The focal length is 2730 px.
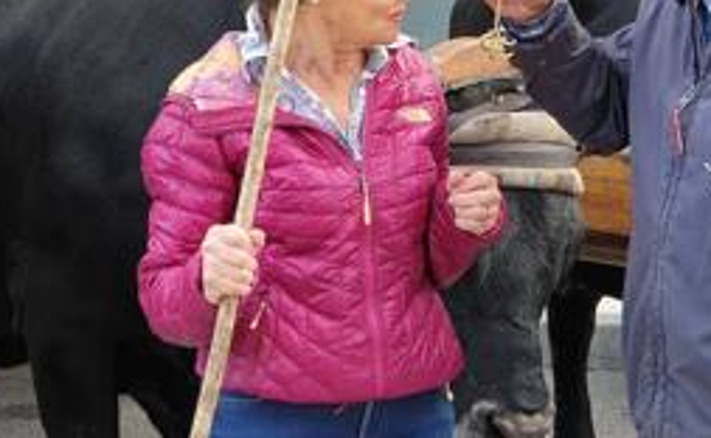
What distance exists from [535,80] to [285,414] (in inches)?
26.9

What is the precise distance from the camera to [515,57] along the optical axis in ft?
14.3

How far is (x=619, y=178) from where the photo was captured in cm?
656

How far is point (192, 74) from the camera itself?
14.2ft

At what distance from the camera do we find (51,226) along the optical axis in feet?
19.2

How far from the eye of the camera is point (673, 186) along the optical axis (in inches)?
158

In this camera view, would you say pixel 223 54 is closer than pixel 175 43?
Yes

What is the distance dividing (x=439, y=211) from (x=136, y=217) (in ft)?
4.97

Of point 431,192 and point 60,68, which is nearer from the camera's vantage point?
point 431,192

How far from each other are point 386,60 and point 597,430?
4.95m

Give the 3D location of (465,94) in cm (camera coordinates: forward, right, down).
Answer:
(521, 21, -24)

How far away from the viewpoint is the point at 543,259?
5.03 metres

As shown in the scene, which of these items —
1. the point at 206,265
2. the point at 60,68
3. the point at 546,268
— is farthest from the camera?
the point at 60,68

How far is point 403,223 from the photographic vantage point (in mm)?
4313

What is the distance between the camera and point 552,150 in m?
5.13

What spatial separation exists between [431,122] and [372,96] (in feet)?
0.38

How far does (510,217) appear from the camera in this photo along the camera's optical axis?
5.01 meters

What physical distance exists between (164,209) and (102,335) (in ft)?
5.26

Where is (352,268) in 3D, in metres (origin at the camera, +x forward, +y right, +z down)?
(4.27, 0.00, 0.08)

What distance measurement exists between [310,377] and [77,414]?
1.69 meters

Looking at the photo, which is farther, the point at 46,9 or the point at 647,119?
the point at 46,9

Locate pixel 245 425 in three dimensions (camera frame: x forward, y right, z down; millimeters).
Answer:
(4267, -171, 322)

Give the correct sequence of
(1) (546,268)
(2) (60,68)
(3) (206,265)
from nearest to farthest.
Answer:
(3) (206,265)
(1) (546,268)
(2) (60,68)
